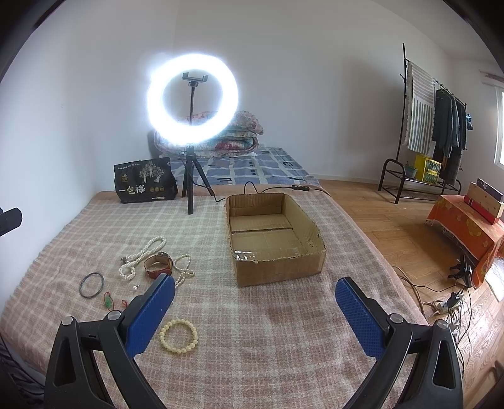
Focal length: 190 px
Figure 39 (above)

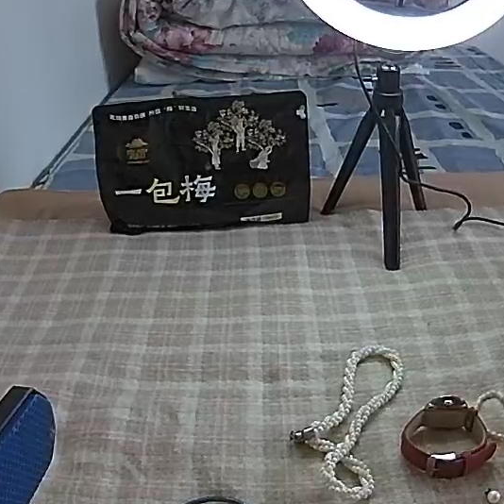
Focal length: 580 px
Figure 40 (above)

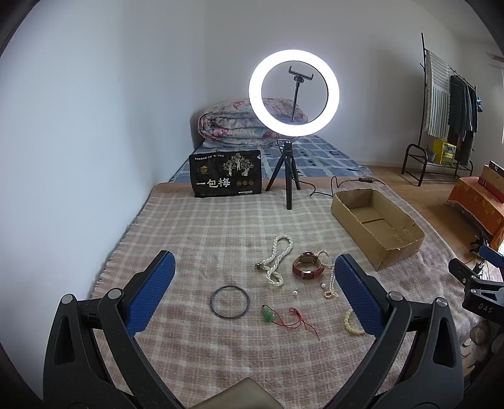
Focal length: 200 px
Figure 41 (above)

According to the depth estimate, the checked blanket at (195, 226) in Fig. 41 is 50.2 centimeters from the camera.
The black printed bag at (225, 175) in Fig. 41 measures 14.6 centimeters across.
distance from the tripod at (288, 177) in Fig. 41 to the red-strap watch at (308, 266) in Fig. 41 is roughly 29.1 centimeters
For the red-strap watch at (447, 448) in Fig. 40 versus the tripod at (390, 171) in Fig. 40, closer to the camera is the red-strap watch.
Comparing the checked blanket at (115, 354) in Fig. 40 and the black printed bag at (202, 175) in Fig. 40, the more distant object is the black printed bag.
